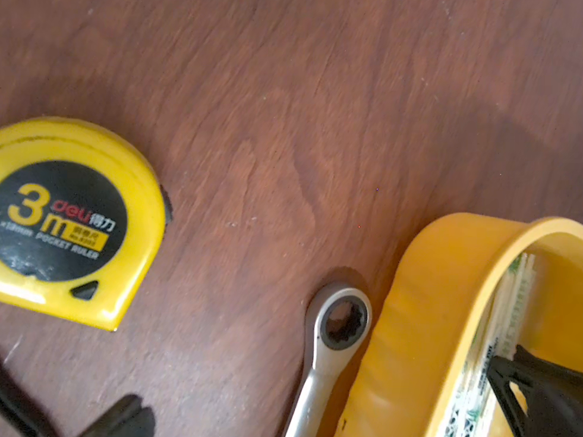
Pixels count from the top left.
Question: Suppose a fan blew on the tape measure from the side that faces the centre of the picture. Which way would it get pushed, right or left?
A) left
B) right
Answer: A)

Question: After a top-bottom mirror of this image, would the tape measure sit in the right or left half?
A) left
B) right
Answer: A)

